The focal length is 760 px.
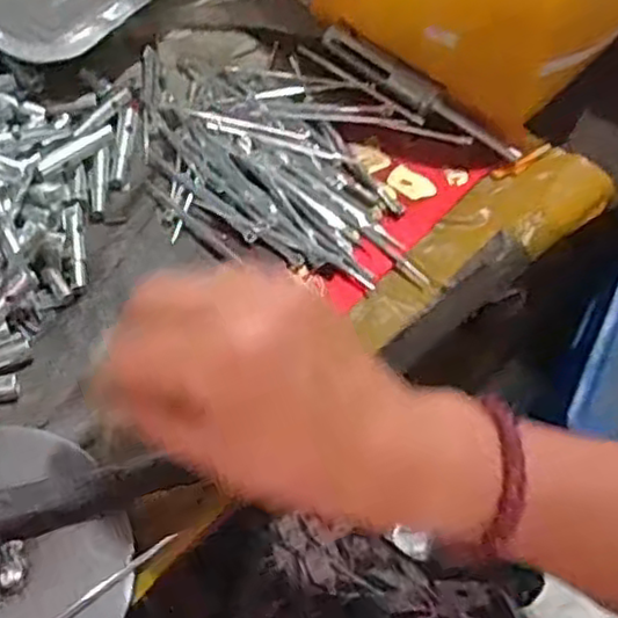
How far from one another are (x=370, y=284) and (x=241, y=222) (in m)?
0.078

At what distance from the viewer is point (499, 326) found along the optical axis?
855mm

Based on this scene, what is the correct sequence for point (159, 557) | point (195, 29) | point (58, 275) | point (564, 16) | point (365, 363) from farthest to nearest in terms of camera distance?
point (195, 29)
point (564, 16)
point (58, 275)
point (159, 557)
point (365, 363)

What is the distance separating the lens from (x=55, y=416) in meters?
0.357

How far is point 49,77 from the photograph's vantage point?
1.473 feet

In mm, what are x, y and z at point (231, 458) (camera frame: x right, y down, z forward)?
(-30, 57, 284)

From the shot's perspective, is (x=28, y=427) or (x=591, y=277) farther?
(x=591, y=277)

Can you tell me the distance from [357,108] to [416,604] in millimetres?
295

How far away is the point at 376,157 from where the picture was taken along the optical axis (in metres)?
0.451

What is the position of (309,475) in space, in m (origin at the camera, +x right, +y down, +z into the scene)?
(-0.001, 0.062, 0.282)

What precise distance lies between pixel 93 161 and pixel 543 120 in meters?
0.463

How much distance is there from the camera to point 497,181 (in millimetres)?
461

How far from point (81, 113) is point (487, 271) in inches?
9.78

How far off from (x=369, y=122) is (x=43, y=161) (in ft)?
0.623

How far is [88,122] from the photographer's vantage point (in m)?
0.433

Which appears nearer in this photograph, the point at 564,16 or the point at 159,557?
the point at 159,557

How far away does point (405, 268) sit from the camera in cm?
42.3

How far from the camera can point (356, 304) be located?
0.410 m

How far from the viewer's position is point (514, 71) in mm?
451

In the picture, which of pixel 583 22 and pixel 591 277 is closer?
pixel 583 22

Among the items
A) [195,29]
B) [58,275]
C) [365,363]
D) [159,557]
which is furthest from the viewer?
[195,29]

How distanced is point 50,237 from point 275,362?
0.174 meters

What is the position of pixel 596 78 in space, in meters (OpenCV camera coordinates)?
(0.230, -0.189, 0.695)
